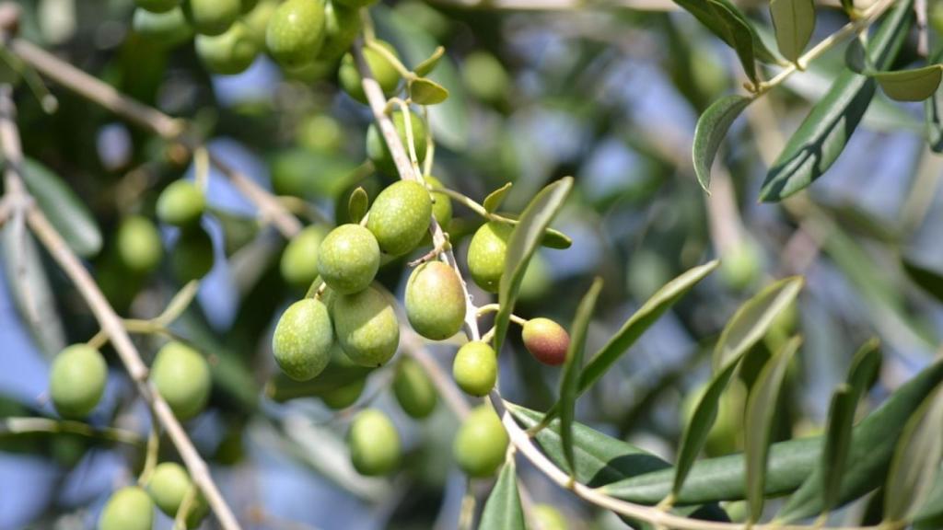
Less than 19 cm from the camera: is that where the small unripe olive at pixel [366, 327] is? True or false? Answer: false
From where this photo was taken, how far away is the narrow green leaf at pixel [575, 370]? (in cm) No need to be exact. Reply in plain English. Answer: From the lens, the narrow green leaf at pixel [575, 370] is about 44 cm away.
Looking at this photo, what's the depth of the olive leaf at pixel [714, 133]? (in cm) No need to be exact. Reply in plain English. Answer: The estimated depth of the olive leaf at pixel [714, 133] from the camera is 50 cm.
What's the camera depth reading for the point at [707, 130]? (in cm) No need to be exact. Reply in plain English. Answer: Relative to the camera, the point at [707, 130] sits at a depth of 49 cm.
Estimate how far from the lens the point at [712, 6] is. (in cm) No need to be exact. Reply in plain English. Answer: The image puts the point at [712, 6] at a depth of 50 cm.
